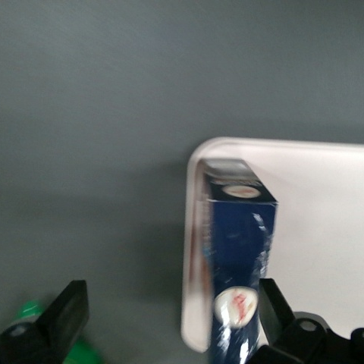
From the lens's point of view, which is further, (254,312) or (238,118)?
(238,118)

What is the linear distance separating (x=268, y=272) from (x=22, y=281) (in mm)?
262

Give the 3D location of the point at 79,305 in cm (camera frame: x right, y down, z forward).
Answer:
(-4.9, 5.9, 14.0)

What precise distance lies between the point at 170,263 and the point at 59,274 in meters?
0.119

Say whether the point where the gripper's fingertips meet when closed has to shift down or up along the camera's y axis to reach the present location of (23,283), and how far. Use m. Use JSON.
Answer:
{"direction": "down", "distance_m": 0.053}

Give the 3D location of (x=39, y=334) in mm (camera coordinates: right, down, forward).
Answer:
(-50, 54, 105)

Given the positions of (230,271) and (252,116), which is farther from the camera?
(252,116)

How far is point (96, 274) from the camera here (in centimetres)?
31.3

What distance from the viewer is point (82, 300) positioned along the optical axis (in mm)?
144

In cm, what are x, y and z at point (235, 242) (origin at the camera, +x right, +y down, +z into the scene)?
(2.8, 3.2, 15.1)

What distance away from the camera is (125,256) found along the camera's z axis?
1.004 feet

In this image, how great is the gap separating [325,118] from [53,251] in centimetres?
29.6

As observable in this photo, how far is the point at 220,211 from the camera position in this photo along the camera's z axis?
0.148 metres

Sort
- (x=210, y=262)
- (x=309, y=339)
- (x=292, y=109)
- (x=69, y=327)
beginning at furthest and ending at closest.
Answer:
(x=292, y=109) → (x=210, y=262) → (x=69, y=327) → (x=309, y=339)

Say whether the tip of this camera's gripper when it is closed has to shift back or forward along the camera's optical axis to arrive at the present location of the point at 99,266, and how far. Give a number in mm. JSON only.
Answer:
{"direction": "forward", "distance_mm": 147}

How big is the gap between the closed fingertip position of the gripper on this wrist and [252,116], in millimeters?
167

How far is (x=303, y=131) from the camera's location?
0.872ft

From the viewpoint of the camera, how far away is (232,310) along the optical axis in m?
0.157

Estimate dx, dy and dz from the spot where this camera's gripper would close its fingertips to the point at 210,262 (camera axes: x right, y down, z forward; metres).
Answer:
(0.022, -0.009, 0.001)

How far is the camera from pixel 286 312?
11.1 centimetres

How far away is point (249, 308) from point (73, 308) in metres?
0.090

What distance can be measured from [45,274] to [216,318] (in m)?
0.223

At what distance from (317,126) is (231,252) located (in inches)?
6.83

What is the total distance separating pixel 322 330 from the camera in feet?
0.320

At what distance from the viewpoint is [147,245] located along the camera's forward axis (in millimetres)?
301

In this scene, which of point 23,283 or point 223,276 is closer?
point 223,276

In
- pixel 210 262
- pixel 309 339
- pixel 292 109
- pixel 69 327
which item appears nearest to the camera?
pixel 309 339
